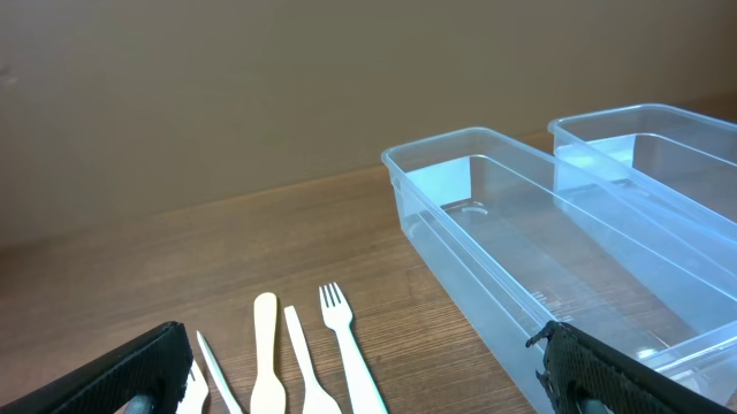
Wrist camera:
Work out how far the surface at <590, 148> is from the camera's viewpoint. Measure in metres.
0.36m from the camera.
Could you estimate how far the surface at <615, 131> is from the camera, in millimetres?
Maybe 425mm.
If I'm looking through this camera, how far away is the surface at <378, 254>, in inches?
Its depth is about 17in.
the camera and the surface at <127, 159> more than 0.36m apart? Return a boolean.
true
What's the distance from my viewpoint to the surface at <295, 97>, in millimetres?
That's 556mm.
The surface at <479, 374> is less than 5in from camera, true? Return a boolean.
false
